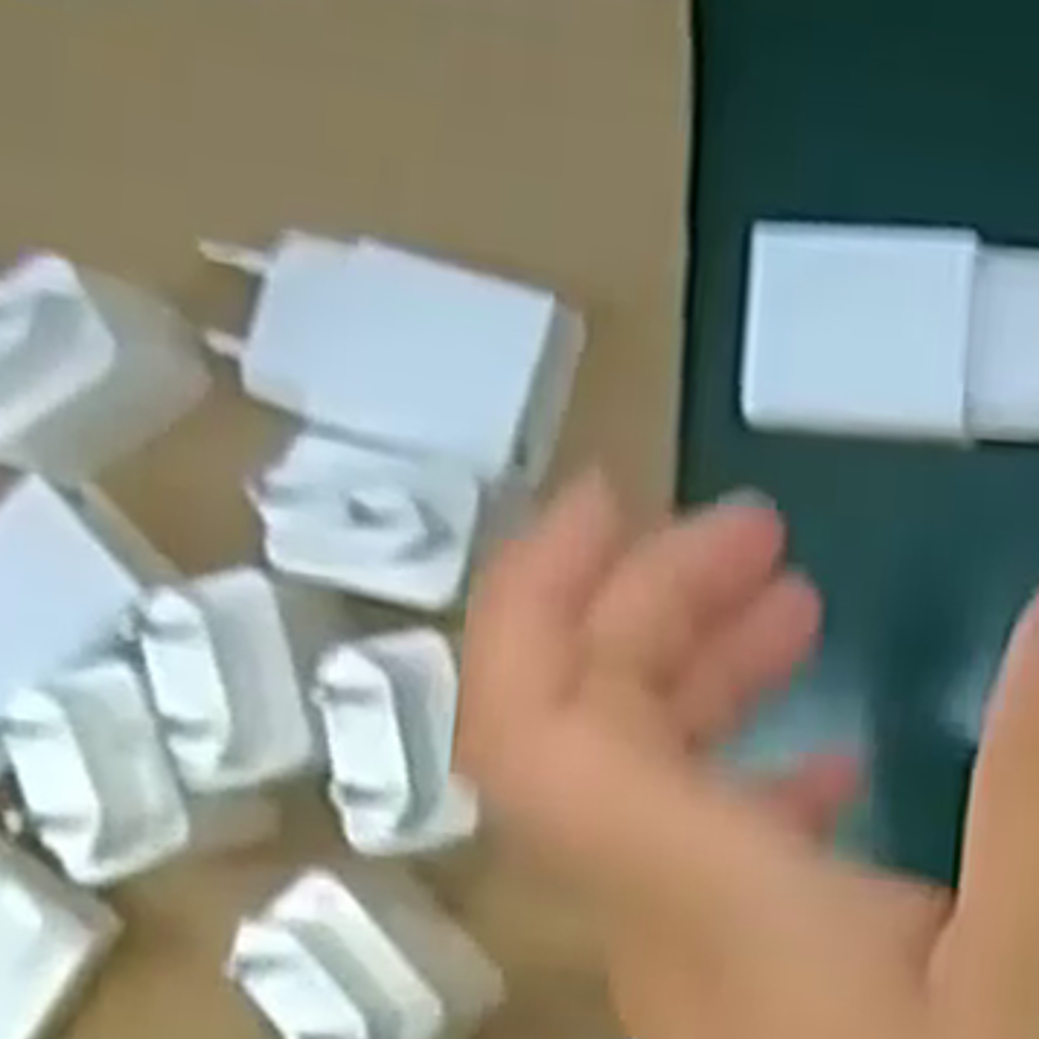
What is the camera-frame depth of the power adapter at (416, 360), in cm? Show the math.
Edge pixels: (202, 254), (576, 366)
Real size parallel to the image plane ≈ 8.0 cm
Size in the image = sqrt((576 - 202)^2 + (366 - 254)^2) = 390 px
Focal length ≈ 2310 px
Depth = focal length * real size / size in the image = 2310 * 8.0 / 390 = 47.4 cm
